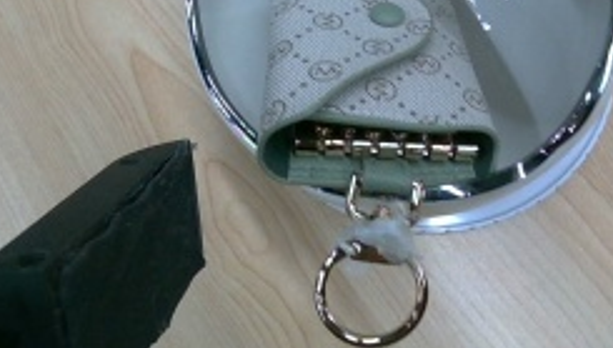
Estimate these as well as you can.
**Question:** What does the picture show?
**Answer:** A patterned key pouch with a metal ring rests on a round, chrome-rimmed object on a light wood-grain surface, with a black gripper finger at the left.

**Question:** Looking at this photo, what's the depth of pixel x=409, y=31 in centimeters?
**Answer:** Maybe 15.0 cm.

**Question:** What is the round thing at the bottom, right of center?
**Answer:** It is a shiny metal key ring.

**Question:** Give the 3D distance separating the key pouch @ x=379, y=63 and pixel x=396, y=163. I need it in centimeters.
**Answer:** It's about 2.6 cm.

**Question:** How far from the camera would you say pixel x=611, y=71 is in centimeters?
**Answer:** Estimated at 12.3 cm.

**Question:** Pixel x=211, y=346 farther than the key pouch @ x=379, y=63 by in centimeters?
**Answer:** Something like 8.4 cm.

